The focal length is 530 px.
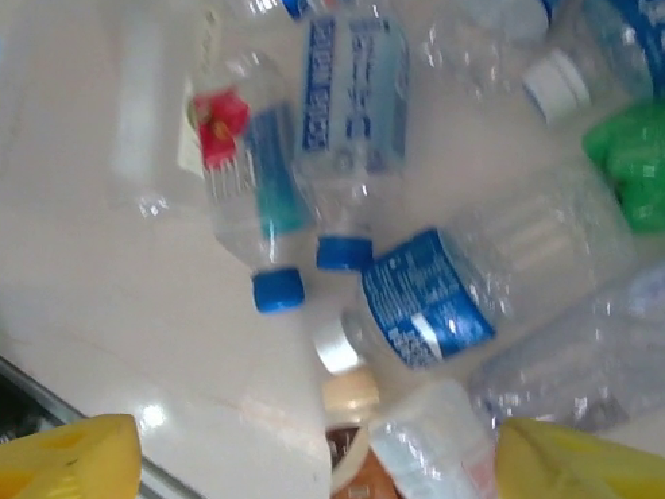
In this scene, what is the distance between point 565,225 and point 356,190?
4.18 inches

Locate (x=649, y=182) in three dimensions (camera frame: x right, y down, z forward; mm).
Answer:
(135, -29, 230)

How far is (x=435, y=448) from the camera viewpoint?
244 mm

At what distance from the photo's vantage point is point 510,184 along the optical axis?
0.985 ft

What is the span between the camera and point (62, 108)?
1.516 ft

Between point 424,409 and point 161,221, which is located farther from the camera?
point 161,221

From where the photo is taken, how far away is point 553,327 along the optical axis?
0.25m

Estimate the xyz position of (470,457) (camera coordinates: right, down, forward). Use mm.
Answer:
(62, 94, 241)

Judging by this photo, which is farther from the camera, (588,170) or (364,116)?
(364,116)

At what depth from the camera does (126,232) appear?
0.41m

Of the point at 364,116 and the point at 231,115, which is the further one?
the point at 231,115

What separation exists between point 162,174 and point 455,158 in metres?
0.22

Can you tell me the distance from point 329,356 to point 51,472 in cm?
22.3

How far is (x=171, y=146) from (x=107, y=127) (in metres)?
0.08

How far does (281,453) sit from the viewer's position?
0.34 metres

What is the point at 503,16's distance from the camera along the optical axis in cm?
26.5

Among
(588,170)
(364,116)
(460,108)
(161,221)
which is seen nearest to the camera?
(588,170)

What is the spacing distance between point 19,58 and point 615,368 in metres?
0.55

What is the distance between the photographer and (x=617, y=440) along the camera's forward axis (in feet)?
0.87

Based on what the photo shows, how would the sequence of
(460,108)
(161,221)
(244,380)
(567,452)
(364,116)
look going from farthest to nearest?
(161,221) > (244,380) > (460,108) > (364,116) > (567,452)

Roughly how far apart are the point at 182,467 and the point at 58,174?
0.890ft

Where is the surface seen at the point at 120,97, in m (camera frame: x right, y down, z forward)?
(-0.176, -0.126, 0.434)

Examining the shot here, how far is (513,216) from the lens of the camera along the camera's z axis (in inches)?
9.66
